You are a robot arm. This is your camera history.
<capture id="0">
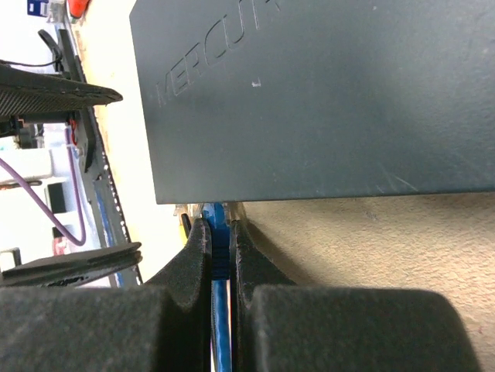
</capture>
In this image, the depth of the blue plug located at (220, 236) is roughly 12 cm.
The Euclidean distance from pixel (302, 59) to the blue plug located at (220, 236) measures 7 cm.
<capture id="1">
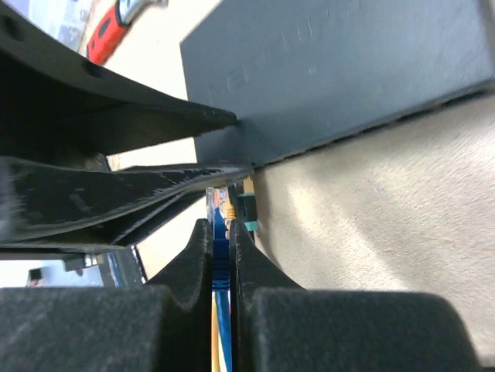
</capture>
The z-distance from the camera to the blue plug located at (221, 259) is 10 cm.
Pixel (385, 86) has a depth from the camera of 12 cm.
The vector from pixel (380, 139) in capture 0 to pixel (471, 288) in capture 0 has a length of 4 cm.
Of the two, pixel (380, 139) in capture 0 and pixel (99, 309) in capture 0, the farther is pixel (380, 139) in capture 0.
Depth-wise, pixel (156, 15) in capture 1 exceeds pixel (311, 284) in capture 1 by 12 cm.
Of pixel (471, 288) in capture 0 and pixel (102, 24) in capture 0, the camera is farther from pixel (102, 24) in capture 0.
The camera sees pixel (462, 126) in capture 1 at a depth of 13 cm.
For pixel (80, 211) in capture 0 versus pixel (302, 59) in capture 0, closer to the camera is pixel (302, 59) in capture 0.
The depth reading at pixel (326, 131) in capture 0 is 8 cm.
